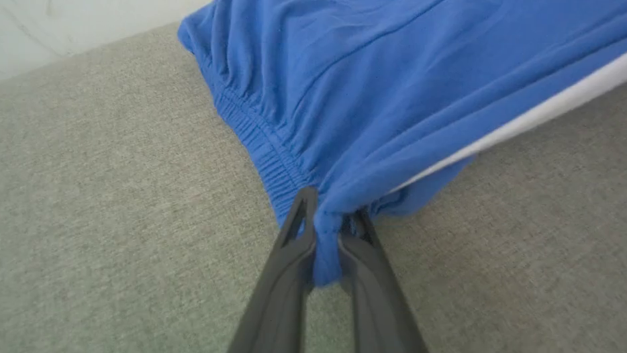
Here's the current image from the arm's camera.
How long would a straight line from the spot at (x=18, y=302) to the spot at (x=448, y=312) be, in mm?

~187 millimeters

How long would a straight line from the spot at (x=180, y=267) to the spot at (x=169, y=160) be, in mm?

~64 millimeters

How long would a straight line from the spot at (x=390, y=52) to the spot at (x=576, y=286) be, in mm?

~133 millimeters

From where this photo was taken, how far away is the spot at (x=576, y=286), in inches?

~5.0 inches

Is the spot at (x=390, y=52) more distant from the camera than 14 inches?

no

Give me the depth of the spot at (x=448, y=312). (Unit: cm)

~12.8 centimeters

